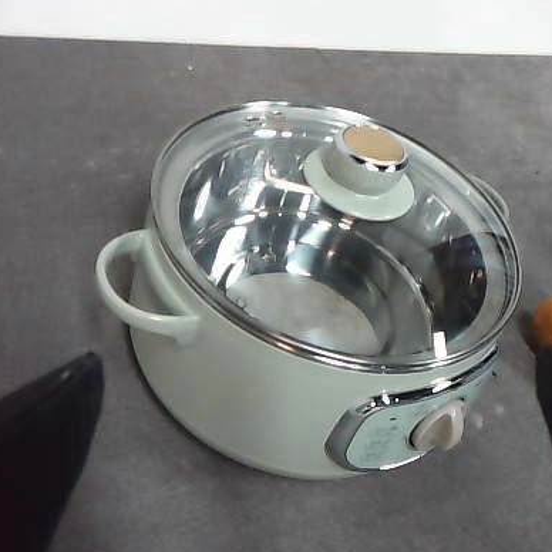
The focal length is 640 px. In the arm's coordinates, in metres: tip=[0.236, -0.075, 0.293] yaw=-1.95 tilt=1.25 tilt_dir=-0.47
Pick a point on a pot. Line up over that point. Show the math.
Pot: at (327, 275)
Where the gripper would land: below the image
Gap right in the image ~ 0.073 m
Gap up in the image ~ 0.311 m
Image right, in the arm's axes = (cos(yaw), sin(yaw)) = (cos(-1.95), sin(-1.95)) = (-0.370, -0.929)
Image up, in the arm's axes = (-sin(yaw), cos(yaw)) = (0.929, -0.370)
Move = gap right * image right + gap up * image up = 0.073 * (-0.370, -0.929) + 0.311 * (0.929, -0.370) = (0.262, -0.183) m
Target = tip + move = (0.236, -0.075) + (0.262, -0.183) = (0.498, -0.258) m
Distance to move = sqrt(0.262**2 + (-0.183)**2) = 0.320 m
Lined up before the move (within 0.02 m)? 0.320 >= 0.02, so no
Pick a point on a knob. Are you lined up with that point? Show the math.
Knob: at (441, 430)
Where the gripper would land: below the image
Gap right in the image ~ 0.120 m
Gap up in the image ~ 0.128 m
Image right, in the arm's axes = (cos(yaw), sin(yaw)) = (cos(-1.95), sin(-1.95)) = (-0.370, -0.929)
Image up, in the arm's axes = (-sin(yaw), cos(yaw)) = (0.929, -0.370)
Move = gap right * image right + gap up * image up = 0.120 * (-0.370, -0.929) + 0.128 * (0.929, -0.370) = (0.075, -0.159) m
Target = tip + move = (0.236, -0.075) + (0.075, -0.159) = (0.311, -0.234) m
Distance to move = sqrt(0.075**2 + (-0.159)**2) = 0.176 m
Lined up (within 0.02 m)? 0.176 >= 0.02, so no
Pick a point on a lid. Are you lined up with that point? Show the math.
Lid: at (330, 235)
Where the gripper would land: below the image
Gap right in the image ~ 0.064 m
Gap up in the image ~ 0.314 m
Image right, in the arm's axes = (cos(yaw), sin(yaw)) = (cos(-1.95), sin(-1.95)) = (-0.370, -0.929)
Image up, in the arm's axes = (-sin(yaw), cos(yaw)) = (0.929, -0.370)
Move = gap right * image right + gap up * image up = 0.064 * (-0.370, -0.929) + 0.314 * (0.929, -0.370) = (0.268, -0.176) m
Target = tip + move = (0.236, -0.075) + (0.268, -0.176) = (0.504, -0.251) m
Distance to move = sqrt(0.268**2 + (-0.176)**2) = 0.321 m
Lined up (within 0.02 m)? 0.321 >= 0.02, so no
